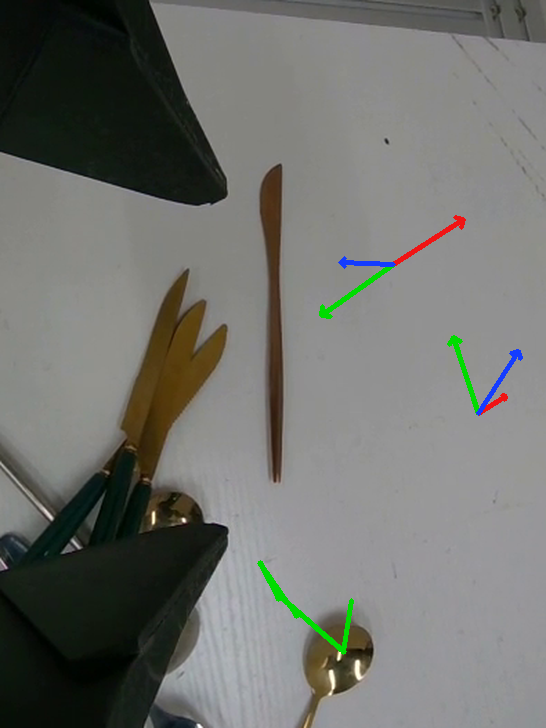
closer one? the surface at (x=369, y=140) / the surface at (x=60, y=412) the surface at (x=60, y=412)
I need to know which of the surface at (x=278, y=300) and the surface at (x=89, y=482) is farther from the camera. the surface at (x=278, y=300)
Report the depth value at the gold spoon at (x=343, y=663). 31.1 cm
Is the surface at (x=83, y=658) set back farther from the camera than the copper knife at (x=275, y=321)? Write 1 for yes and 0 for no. 0
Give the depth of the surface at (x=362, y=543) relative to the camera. 34.7 cm
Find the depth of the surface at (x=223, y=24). 37.5 cm
